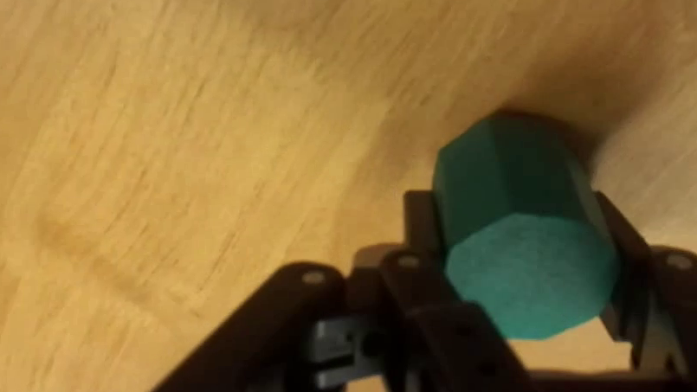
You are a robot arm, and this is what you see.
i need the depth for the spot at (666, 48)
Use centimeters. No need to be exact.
14 cm
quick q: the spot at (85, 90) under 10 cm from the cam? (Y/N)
N
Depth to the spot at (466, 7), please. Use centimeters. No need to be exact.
14 cm
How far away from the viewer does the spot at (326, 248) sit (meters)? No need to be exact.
0.20 m
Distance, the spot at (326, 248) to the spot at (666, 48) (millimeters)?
113 mm
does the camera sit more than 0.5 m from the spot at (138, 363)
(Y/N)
N
